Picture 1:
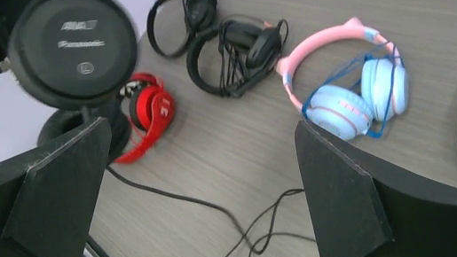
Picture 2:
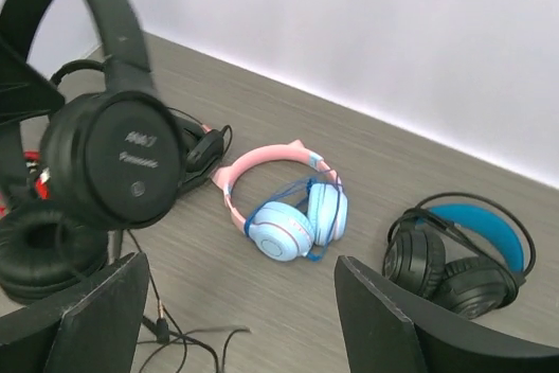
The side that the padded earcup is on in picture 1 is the right.
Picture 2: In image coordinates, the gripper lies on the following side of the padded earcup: left.
